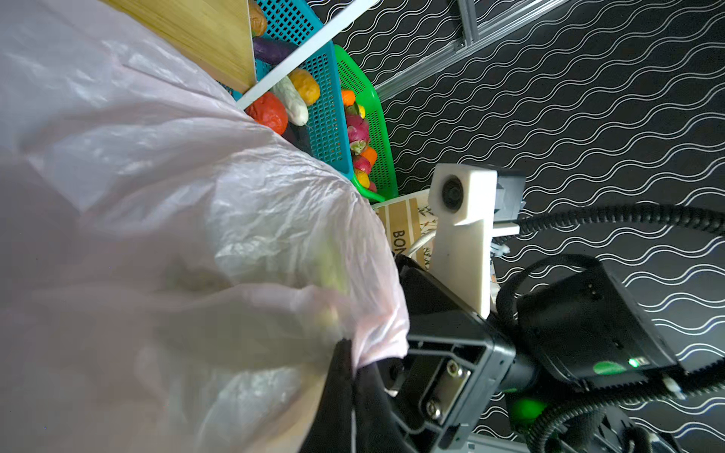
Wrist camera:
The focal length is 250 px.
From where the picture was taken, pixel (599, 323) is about 14.6 centimeters away.
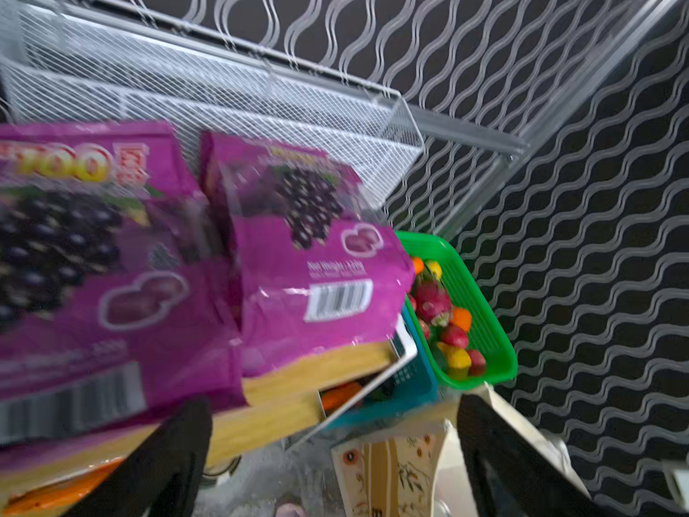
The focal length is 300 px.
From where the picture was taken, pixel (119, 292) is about 14.0 centimeters away.
